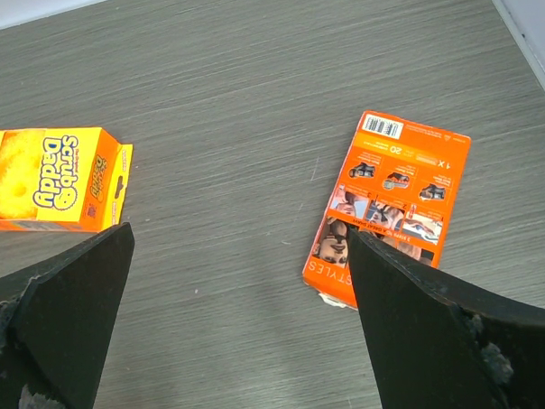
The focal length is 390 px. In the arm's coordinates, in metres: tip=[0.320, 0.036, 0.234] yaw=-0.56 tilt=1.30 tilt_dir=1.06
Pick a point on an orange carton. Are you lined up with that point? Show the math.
Orange carton: pixel (394, 202)
Going straight down, the gripper lands at: (288, 310)
Gap right in the picture ~ 0.100 m
Gap up in the picture ~ 0.087 m
Picture right, in the arm's axes = (cos(yaw), sin(yaw)) = (cos(-0.56), sin(-0.56)) = (0.847, -0.531)
Picture up, in the arm's axes = (-sin(yaw), cos(yaw)) = (0.531, 0.847)
Move = gap right * picture right + gap up * picture up = 0.100 * (0.847, -0.531) + 0.087 * (0.531, 0.847) = (0.131, 0.021) m
Goal = tip + move = (0.320, 0.036) + (0.131, 0.021) = (0.451, 0.057) m
Length of the move = sqrt(0.131**2 + 0.021**2) = 0.133 m
Lined up (within 0.02 m)? 0.133 >= 0.02, so no
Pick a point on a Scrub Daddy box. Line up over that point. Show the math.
Scrub Daddy box: pixel (45, 179)
Going straight down, the gripper lands at: (288, 310)
Gap right in the picture ~ -0.235 m
Gap up in the picture ~ 0.126 m
Picture right, in the arm's axes = (cos(yaw), sin(yaw)) = (cos(-0.56), sin(-0.56)) = (0.847, -0.531)
Picture up, in the arm's axes = (-sin(yaw), cos(yaw)) = (0.531, 0.847)
Move = gap right * picture right + gap up * picture up = -0.235 * (0.847, -0.531) + 0.126 * (0.531, 0.847) = (-0.132, 0.232) m
Goal = tip + move = (0.320, 0.036) + (-0.132, 0.232) = (0.188, 0.268) m
Length of the move = sqrt((-0.132)**2 + 0.232**2) = 0.267 m
Lined up before the move (within 0.02 m)? 0.267 >= 0.02, so no
